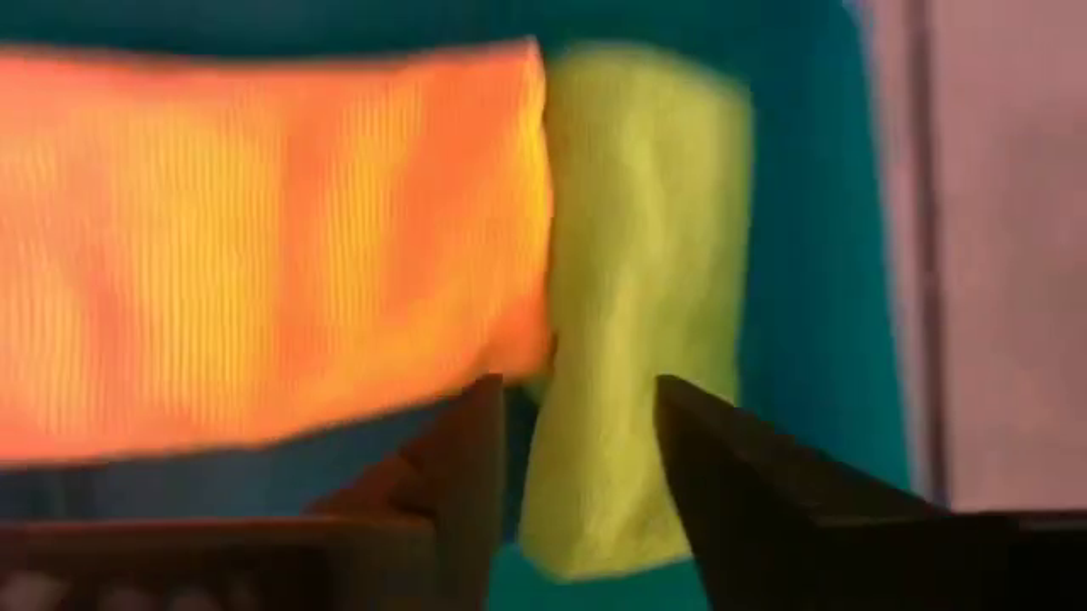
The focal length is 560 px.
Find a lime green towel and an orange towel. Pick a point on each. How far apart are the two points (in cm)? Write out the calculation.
Lime green towel: pixel (647, 119), depth ~ 17.0 cm
Orange towel: pixel (277, 219), depth ~ 14.9 cm
Offset in the image plane ~ 10.9 cm
Depth offset = 17.0 - 14.9 = 2.1 cm
Distance = sqrt(offset in the image plane**2 + depth offset**2) = sqrt(10.9**2 + 2.1**2) = 11.1 cm
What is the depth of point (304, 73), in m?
0.15
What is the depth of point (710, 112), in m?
0.18
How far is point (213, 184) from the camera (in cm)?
14.4
